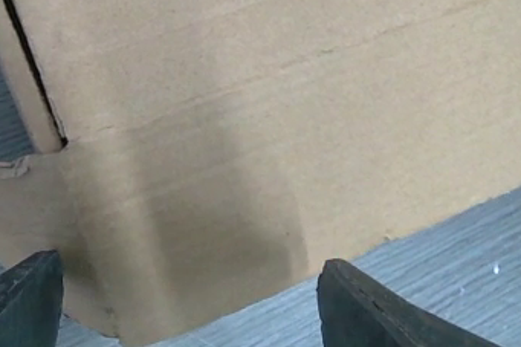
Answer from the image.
[request] To get my fingers lined up with the cardboard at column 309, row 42, which way and how far do I move sideways?
A: 3.1cm to the right
B: 3.1cm to the left
[reply] A
[request] Would moving the gripper 9cm in its pointing direction leave it still before the cardboard?
A: Yes
B: No
[reply] B
